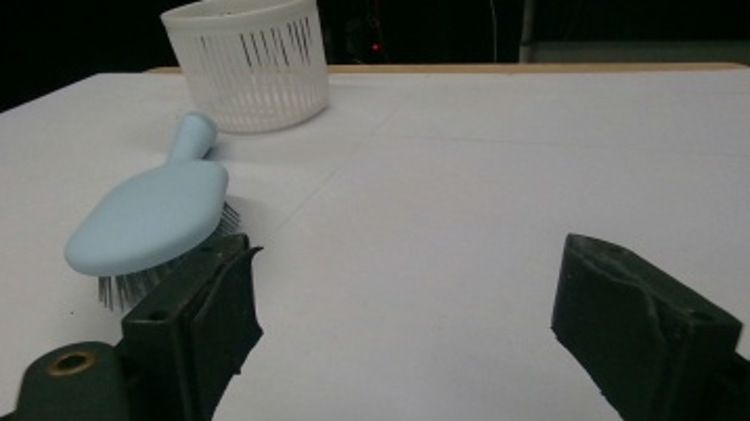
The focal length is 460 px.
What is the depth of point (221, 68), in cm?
35.2
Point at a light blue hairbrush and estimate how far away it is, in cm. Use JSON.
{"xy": [149, 210], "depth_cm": 21.4}
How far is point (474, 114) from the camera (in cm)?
36.5
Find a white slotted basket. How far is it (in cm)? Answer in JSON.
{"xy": [248, 61], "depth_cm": 34.6}
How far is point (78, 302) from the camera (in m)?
0.236
